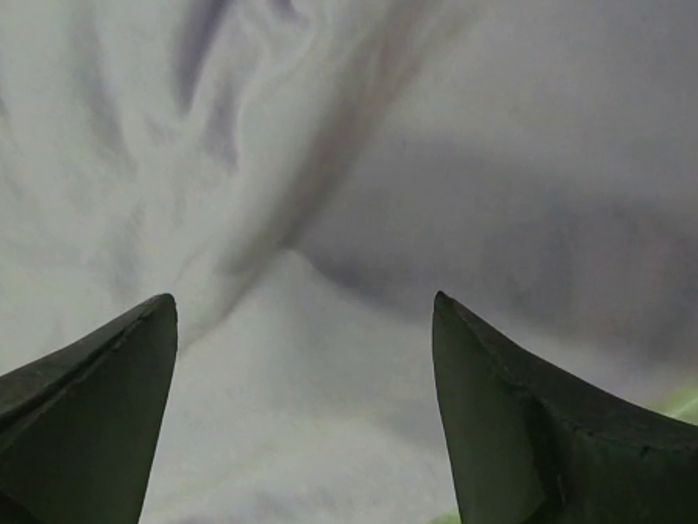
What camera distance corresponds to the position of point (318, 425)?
208 mm

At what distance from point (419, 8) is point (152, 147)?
8.5 centimetres

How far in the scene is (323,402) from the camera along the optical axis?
202 millimetres

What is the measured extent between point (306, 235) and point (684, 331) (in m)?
0.10

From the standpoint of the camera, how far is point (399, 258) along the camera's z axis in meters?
0.17

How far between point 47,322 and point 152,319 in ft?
0.37

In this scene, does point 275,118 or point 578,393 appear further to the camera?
point 275,118

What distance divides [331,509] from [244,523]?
0.04 m

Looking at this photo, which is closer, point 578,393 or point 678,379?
point 578,393

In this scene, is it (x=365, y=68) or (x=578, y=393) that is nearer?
(x=578, y=393)

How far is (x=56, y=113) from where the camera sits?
175 millimetres

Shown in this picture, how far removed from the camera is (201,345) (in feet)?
0.67

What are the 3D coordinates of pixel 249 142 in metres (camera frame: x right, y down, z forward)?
(-0.028, -0.033, 0.165)

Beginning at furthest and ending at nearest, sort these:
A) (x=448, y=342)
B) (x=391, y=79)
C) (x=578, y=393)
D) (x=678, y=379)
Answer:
(x=678, y=379) → (x=391, y=79) → (x=448, y=342) → (x=578, y=393)

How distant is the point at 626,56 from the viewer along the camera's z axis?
5.33 inches

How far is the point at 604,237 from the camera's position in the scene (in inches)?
6.13

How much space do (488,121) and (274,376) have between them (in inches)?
4.23

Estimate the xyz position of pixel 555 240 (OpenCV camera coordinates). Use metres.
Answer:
(0.053, -0.006, 0.159)

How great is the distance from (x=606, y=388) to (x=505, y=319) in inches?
1.39

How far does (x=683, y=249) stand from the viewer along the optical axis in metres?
0.15

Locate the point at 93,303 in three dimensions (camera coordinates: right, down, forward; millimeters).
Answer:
(-88, 14, 206)

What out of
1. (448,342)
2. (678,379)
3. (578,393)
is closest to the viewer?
(578,393)

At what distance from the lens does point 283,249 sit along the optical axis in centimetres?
17.9
